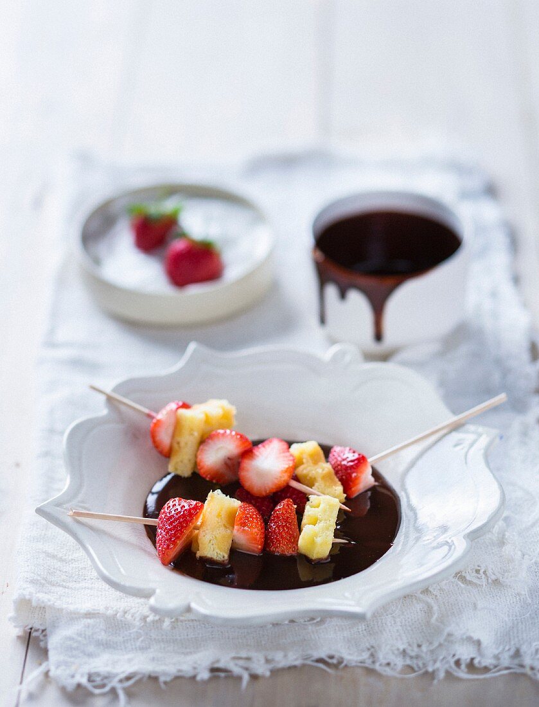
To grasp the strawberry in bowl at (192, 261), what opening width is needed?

3.2 cm.

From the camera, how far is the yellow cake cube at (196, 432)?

76.7 cm.

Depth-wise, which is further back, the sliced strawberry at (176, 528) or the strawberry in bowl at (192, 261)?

The strawberry in bowl.

